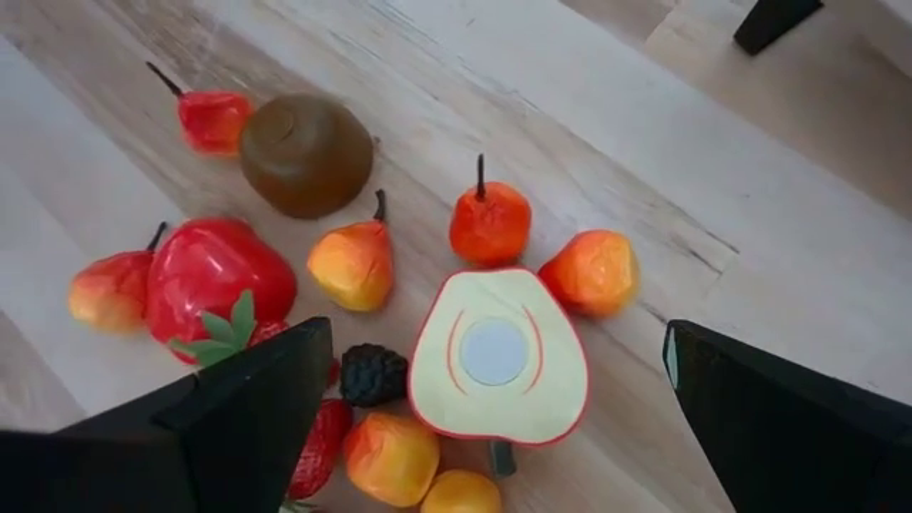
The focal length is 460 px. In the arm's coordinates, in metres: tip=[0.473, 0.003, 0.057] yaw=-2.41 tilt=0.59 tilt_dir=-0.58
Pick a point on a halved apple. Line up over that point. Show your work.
Halved apple: pixel (496, 355)
Where the gripper would land: (512, 342)
Gap right in the image ≈ -0.005 m
Gap up in the image ≈ -0.003 m
Image right, in the arm's axes = (cos(yaw), sin(yaw)) = (cos(-2.41), sin(-2.41)) = (-0.744, -0.668)
Image up, in the arm's axes = (-sin(yaw), cos(yaw)) = (0.668, -0.744)
Move = gap right × image right + gap up × image up = -0.005 × (-0.744, -0.668) + (-0.003) × (0.668, -0.744) = (0.002, 0.006) m
New position = tip + move = (0.473, 0.003) + (0.002, 0.006) = (0.475, 0.009) m
Length of the move = √(0.002² + 0.006²) = 0.006 m
Lined up already (within 0.02 m)? 0.006 < 0.02, so yes
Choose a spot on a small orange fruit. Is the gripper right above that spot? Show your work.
Small orange fruit: pixel (592, 271)
Where the gripper would land: (512, 342)
Gap right in the image ≈ 0.026 m
Gap up in the image ≈ 0.023 m
Image right, in the arm's axes = (cos(yaw), sin(yaw)) = (cos(-2.41), sin(-2.41)) = (-0.744, -0.668)
Image up, in the arm's axes = (-sin(yaw), cos(yaw)) = (0.668, -0.744)
Move = gap right × image right + gap up × image up = 0.026 × (-0.744, -0.668) + 0.023 × (0.668, -0.744) = (-0.004, -0.034) m
New position = tip + move = (0.473, 0.003) + (-0.004, -0.034) = (0.469, -0.031) m
Length of the move = √((-0.004)² + (-0.034)²) = 0.034 m
Lined up (within 0.02 m)? 0.034 ≥ 0.02, so no
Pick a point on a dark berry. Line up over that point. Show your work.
Dark berry: pixel (374, 374)
Where the gripper would land: (512, 342)
Gap right in the image ≈ -0.048 m
Gap up in the image ≈ -0.010 m
Image right, in the arm's axes = (cos(yaw), sin(yaw)) = (cos(-2.41), sin(-2.41)) = (-0.744, -0.668)
Image up, in the arm's axes = (-sin(yaw), cos(yaw)) = (0.668, -0.744)
Move = gap right × image right + gap up × image up = -0.048 × (-0.744, -0.668) + (-0.010) × (0.668, -0.744) = (0.029, 0.040) m
New position = tip + move = (0.473, 0.003) + (0.029, 0.040) = (0.502, 0.043) m
Length of the move = √(0.029² + 0.040²) = 0.049 m
Lined up already (within 0.02 m)? 0.049 ≥ 0.02, so no
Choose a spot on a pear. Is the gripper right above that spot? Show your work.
Pear: pixel (351, 267)
Where the gripper would land: (512, 342)
Gap right in the image ≈ -0.055 m
Gap up in the image ≈ 0.026 m
Image right, in the arm's axes = (cos(yaw), sin(yaw)) = (cos(-2.41), sin(-2.41)) = (-0.744, -0.668)
Image up, in the arm's axes = (-sin(yaw), cos(yaw)) = (0.668, -0.744)
Move = gap right × image right + gap up × image up = -0.055 × (-0.744, -0.668) + 0.026 × (0.668, -0.744) = (0.058, 0.017) m
New position = tip + move = (0.473, 0.003) + (0.058, 0.017) = (0.531, 0.020) m
Length of the move = √(0.058² + 0.017²) = 0.060 m
Lined up (within 0.02 m)? 0.060 ≥ 0.02, so no
